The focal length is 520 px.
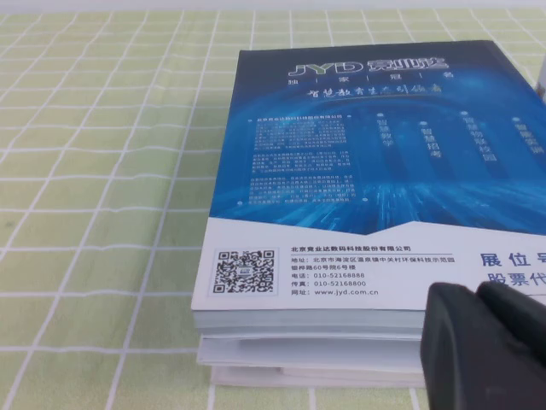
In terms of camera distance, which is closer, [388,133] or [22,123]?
[388,133]

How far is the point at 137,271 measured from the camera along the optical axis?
32.2 cm

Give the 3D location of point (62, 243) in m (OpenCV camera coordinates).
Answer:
(-0.136, 0.021, 0.344)

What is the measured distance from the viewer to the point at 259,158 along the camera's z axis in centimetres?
31.2

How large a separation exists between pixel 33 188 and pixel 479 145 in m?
0.317

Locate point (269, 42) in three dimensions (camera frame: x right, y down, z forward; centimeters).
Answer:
(0.2, -20.6, 62.9)

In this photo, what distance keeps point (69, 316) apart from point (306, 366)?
0.141 meters

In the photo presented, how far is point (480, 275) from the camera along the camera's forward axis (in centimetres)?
22.9

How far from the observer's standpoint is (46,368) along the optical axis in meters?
0.268

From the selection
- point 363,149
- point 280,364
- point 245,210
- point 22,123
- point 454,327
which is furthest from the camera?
point 22,123

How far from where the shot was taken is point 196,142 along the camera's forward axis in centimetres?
44.5

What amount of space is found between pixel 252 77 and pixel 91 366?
0.242m

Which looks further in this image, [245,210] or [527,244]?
[245,210]

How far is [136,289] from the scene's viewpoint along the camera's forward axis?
0.310m

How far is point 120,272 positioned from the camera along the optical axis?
1.054 ft

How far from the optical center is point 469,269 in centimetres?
23.2

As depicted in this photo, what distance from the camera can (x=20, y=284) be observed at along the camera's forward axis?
31.6 centimetres

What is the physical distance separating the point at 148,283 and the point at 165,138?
0.175 meters

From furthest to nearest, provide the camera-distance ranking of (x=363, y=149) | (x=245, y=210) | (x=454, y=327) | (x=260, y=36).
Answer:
(x=260, y=36) → (x=363, y=149) → (x=245, y=210) → (x=454, y=327)

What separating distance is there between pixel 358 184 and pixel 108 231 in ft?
0.574

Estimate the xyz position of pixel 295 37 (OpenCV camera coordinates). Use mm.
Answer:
(34, -216, 640)

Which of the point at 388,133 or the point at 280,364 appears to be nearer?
the point at 280,364

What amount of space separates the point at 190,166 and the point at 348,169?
6.27 inches
